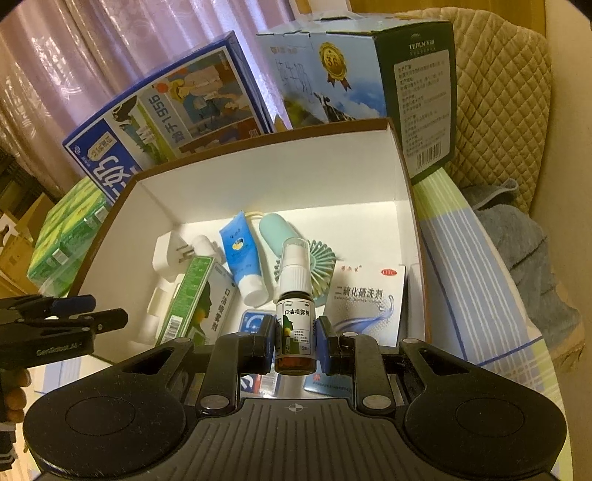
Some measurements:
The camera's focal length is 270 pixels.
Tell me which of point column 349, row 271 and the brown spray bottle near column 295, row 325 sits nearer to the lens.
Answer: brown spray bottle near column 295, row 325
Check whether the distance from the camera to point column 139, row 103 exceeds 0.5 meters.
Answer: No
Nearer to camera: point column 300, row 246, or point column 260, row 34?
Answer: point column 300, row 246
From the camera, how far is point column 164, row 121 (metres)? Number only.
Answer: 0.290
